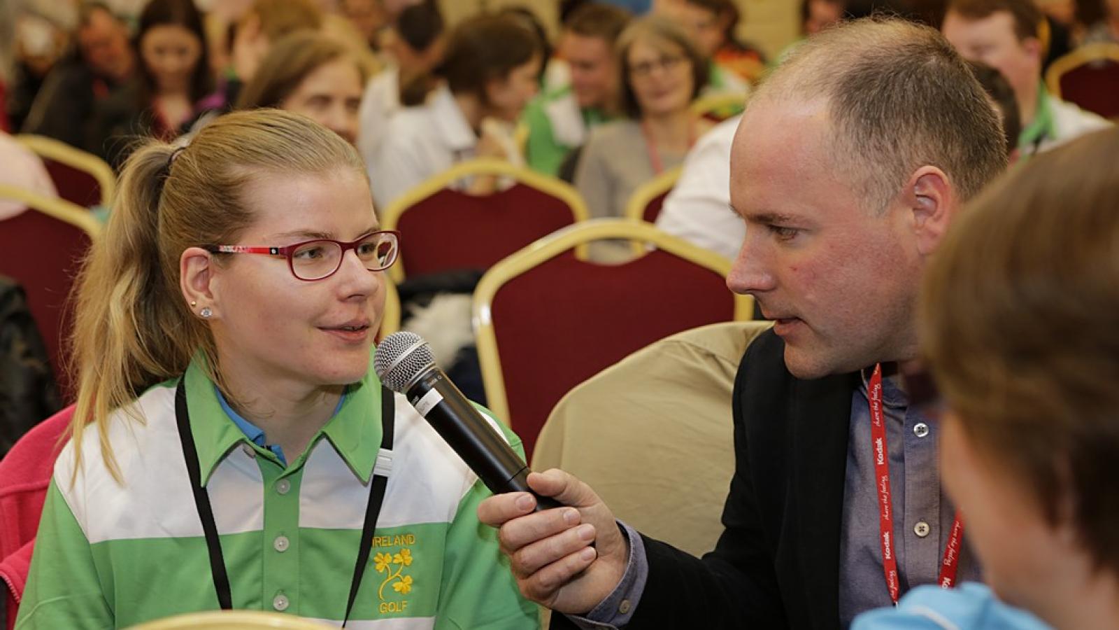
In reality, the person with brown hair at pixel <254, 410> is 0.4 m wide.
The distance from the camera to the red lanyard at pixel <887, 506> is 1.7 m.
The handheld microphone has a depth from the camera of 1.6 m.
